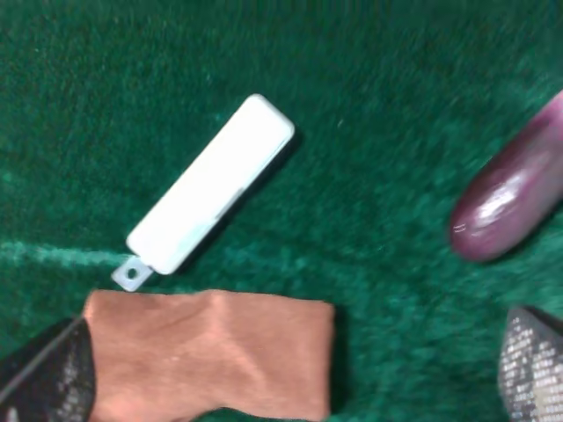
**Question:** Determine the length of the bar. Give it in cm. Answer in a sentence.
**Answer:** Measured end to end, the bar is approximately 14.9 cm.

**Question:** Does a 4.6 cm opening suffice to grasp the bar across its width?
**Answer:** Yes.

